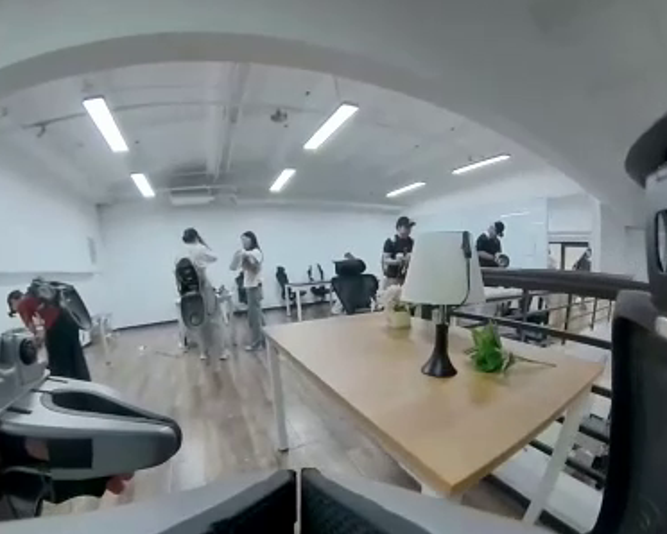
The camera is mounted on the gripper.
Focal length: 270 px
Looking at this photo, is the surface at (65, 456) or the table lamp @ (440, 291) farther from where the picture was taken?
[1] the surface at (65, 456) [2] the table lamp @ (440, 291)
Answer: 2
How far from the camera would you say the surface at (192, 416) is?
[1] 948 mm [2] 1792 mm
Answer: 2
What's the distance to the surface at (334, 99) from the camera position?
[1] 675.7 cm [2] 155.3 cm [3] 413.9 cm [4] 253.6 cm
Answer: 3
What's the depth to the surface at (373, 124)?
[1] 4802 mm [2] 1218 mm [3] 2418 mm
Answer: 1
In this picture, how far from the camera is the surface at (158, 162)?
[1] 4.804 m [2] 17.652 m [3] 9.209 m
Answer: 1
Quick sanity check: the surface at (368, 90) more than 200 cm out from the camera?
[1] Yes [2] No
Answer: 1
